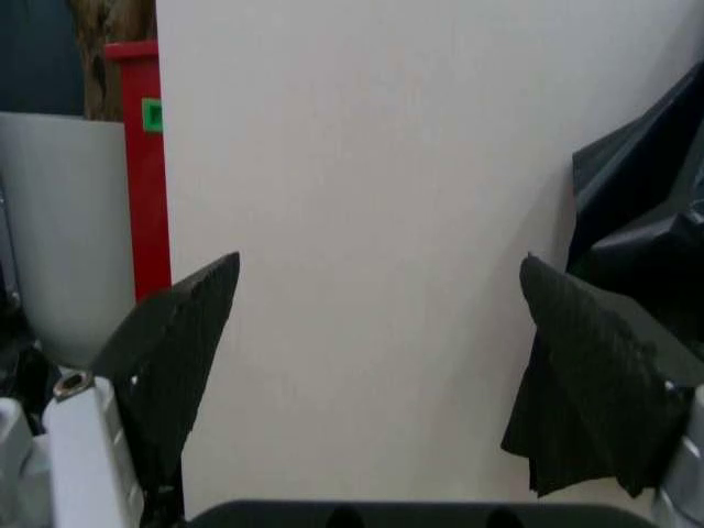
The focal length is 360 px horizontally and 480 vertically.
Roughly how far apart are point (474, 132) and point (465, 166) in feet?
0.10

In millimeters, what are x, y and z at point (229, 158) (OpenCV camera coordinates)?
(-153, -104, 453)

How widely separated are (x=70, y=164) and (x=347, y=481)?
68.4cm

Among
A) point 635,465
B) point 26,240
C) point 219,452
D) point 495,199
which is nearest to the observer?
point 635,465

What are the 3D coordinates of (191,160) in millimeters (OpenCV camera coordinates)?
(-204, -105, 461)

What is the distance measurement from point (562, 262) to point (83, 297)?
0.89 meters

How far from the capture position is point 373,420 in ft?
1.61

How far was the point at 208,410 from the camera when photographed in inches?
20.73

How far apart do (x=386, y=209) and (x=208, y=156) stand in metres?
0.23

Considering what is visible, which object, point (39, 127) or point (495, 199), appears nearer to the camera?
point (495, 199)

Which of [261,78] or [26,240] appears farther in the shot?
[26,240]

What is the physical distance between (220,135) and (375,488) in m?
0.42

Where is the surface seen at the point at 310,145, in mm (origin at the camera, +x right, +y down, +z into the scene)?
(-47, -112, 435)

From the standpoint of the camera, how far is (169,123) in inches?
17.99

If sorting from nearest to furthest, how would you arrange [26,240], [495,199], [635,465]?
[635,465] < [495,199] < [26,240]

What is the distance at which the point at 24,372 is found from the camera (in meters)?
0.77

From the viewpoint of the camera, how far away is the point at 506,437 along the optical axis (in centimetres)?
42.8

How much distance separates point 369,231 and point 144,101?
0.45 m

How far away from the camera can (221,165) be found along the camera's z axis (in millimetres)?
456

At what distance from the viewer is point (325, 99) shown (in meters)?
0.42

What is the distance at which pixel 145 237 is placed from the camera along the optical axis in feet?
2.07

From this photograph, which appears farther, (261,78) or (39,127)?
(39,127)

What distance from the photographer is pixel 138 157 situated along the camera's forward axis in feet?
2.05
